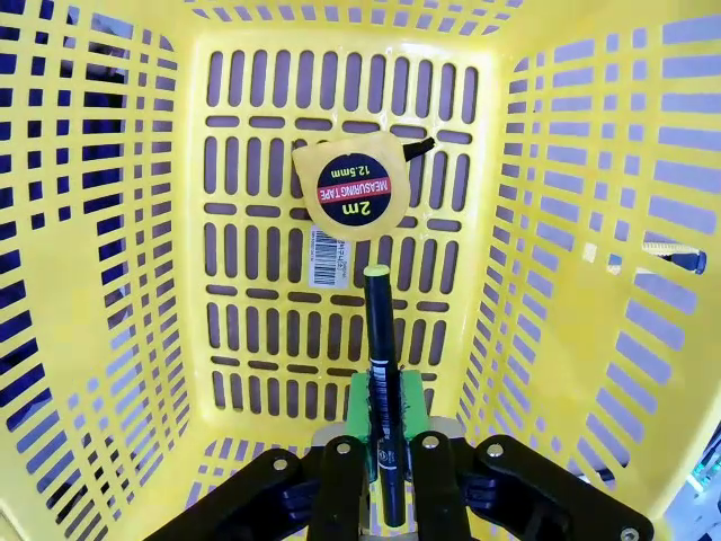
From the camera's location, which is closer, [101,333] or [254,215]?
[101,333]

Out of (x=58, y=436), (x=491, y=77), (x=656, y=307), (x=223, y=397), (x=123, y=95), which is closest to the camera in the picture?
(x=656, y=307)

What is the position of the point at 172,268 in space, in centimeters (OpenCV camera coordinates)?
(-11.5, -0.3, 23.7)

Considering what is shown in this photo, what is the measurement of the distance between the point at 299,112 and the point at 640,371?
0.21 meters

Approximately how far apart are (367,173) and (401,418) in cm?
13.2

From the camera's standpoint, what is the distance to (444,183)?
0.779 feet

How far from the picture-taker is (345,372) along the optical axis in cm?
27.6

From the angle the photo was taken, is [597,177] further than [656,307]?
Yes

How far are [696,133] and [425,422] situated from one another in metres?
0.12

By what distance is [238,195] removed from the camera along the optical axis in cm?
23.7

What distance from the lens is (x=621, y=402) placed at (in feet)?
0.39

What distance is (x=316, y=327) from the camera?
0.872 feet

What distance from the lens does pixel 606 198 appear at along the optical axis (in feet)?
0.44

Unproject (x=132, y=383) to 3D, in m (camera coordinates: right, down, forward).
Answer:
(-0.125, 0.061, 0.198)

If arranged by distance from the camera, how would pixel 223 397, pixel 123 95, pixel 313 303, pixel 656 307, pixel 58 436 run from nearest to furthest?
pixel 656 307 < pixel 58 436 < pixel 123 95 < pixel 313 303 < pixel 223 397

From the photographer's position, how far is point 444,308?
10.31 inches

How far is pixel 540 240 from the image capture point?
0.598 feet

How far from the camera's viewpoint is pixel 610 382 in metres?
0.13

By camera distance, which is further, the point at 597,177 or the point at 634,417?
the point at 597,177

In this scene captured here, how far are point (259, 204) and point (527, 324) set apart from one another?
0.17 meters

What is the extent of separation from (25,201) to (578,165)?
0.720 feet

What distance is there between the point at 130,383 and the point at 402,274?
175 mm

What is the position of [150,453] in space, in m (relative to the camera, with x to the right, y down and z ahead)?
(-0.129, 0.111, 0.214)
